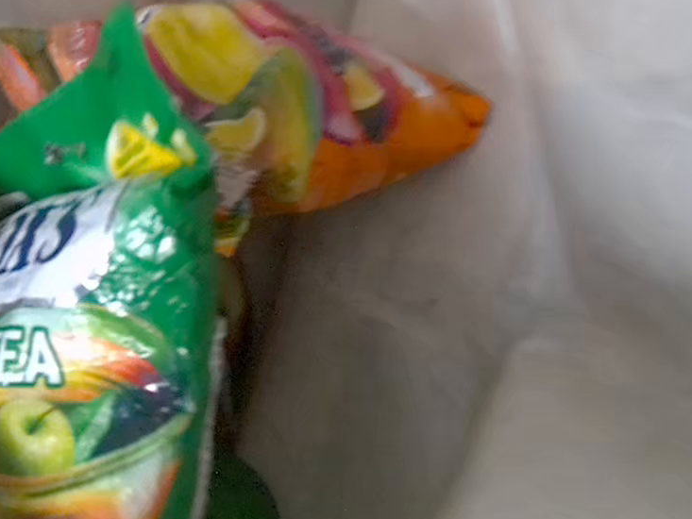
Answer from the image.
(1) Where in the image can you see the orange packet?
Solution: (x=347, y=108)
